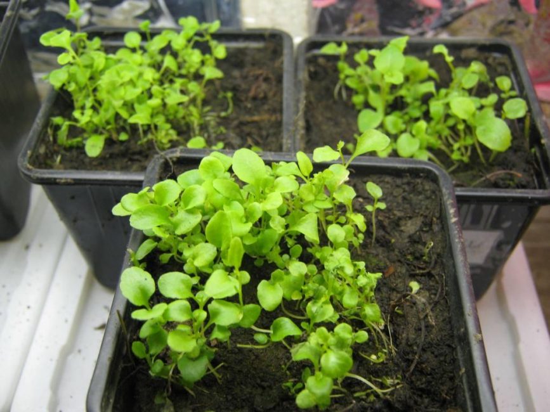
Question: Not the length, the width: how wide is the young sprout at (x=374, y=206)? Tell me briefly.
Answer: Looks like 0.5 centimetres.

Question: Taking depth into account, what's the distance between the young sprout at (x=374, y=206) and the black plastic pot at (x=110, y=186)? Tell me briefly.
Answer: ~8.1 centimetres

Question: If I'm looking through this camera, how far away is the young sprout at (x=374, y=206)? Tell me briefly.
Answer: Roughly 24.2 centimetres.

